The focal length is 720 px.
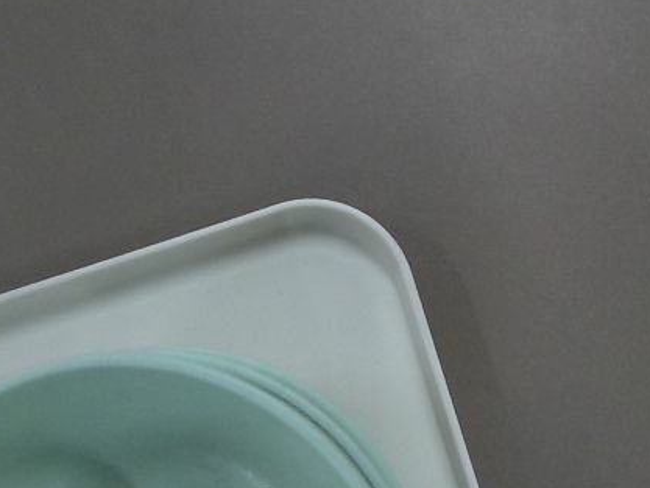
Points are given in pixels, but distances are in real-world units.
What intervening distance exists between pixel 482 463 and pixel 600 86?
5.16 inches

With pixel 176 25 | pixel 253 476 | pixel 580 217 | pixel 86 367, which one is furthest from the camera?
pixel 176 25

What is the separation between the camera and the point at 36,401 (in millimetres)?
193

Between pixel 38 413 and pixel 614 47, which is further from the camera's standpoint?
pixel 614 47

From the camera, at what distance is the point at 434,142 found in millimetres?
244

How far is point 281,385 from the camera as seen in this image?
0.21 metres

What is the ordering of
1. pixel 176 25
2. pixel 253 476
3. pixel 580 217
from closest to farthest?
pixel 253 476, pixel 580 217, pixel 176 25

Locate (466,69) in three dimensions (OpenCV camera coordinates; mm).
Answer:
(48, -59, 245)

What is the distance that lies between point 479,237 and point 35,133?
6.36 inches

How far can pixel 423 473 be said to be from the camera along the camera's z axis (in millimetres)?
230

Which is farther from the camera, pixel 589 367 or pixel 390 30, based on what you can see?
pixel 390 30

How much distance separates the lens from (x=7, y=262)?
0.858ft

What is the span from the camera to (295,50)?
255 mm

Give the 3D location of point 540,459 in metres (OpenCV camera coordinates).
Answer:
(0.070, 0.070, 0.228)

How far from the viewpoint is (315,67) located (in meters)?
0.25

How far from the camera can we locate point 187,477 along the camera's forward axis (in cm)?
21.5

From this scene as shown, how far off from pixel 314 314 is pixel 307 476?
2.25 inches

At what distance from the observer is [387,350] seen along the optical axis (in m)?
0.24

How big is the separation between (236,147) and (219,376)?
0.287 ft

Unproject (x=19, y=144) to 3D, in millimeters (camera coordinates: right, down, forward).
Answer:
(-109, -35, 266)

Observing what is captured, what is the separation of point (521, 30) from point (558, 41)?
1.3cm

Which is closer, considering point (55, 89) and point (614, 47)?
point (614, 47)

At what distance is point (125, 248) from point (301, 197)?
0.07 m
